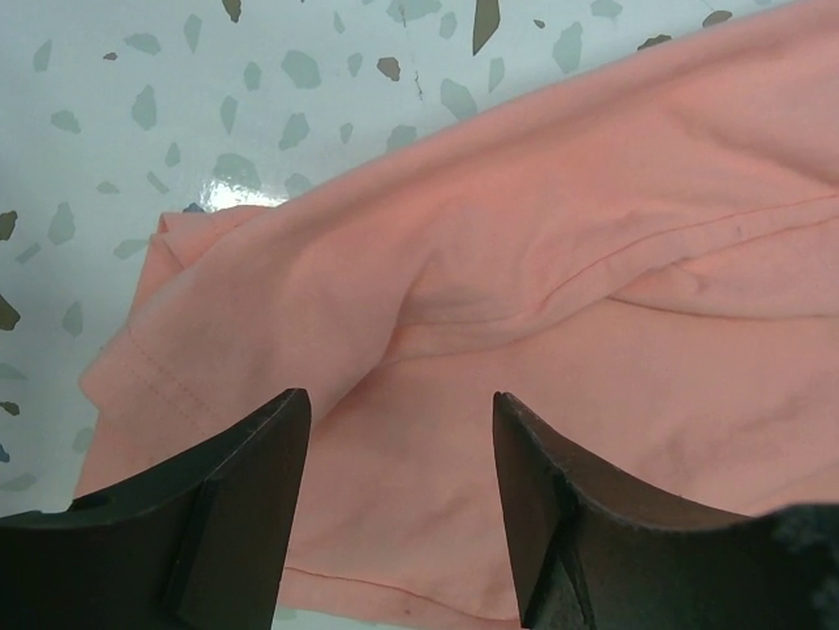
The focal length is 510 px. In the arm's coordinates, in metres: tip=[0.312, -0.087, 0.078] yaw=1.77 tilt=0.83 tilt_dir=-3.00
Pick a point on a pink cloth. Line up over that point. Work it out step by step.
Pink cloth: pixel (610, 250)
Spot straight below the gripper: (395, 375)
Offset right in the image ≈ 0.094 m
Offset up in the image ≈ 0.055 m
Image right, in the arm's axes = (cos(yaw), sin(yaw)) = (cos(1.77), sin(1.77)) = (-0.198, 0.980)
Image up, in the arm's axes = (-sin(yaw), cos(yaw)) = (-0.980, -0.198)
Move = offset right * image right + offset up * image up = 0.094 * (-0.198, 0.980) + 0.055 * (-0.980, -0.198) = (-0.073, 0.081) m
Target = tip + move = (0.312, -0.087) + (-0.073, 0.081) = (0.239, -0.006) m
Length of the move = sqrt((-0.073)^2 + 0.081^2) = 0.109 m
Lined up before moving (within 0.02 m)? 0.109 >= 0.02, so no
